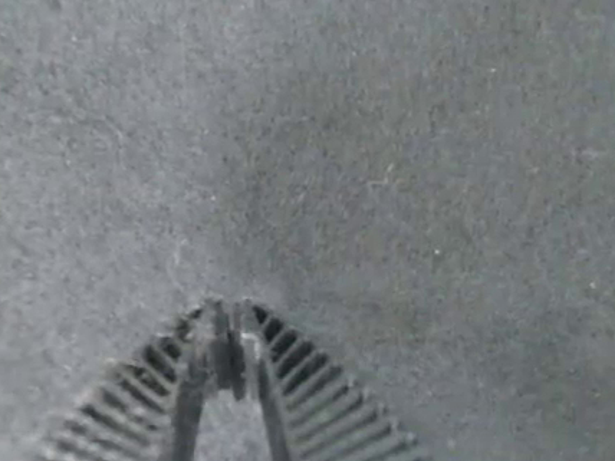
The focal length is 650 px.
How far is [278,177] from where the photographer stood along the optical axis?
13.1 cm

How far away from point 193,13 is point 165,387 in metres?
0.071

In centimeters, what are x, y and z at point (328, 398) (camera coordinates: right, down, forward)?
(0.3, 2.5, 9.8)

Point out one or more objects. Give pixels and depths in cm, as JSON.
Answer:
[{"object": "bare black table", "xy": [473, 69], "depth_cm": 12.9}]

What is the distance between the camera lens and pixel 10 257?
0.435 ft

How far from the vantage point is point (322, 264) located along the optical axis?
135 millimetres

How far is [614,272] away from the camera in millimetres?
138

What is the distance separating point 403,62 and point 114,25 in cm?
5.7

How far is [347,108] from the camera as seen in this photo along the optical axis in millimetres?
130

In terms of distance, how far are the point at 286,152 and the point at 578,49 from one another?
6.0 cm

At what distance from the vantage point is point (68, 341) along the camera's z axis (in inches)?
5.36

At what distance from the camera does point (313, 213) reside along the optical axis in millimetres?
133

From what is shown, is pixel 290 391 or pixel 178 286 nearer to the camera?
pixel 290 391

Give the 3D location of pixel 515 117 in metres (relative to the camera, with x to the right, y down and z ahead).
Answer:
(0.041, -0.022, 0.131)

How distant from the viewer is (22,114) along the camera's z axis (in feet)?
0.417

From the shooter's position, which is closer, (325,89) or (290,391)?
(290,391)

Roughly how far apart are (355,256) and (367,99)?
0.104ft

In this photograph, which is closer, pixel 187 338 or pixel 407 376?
pixel 187 338
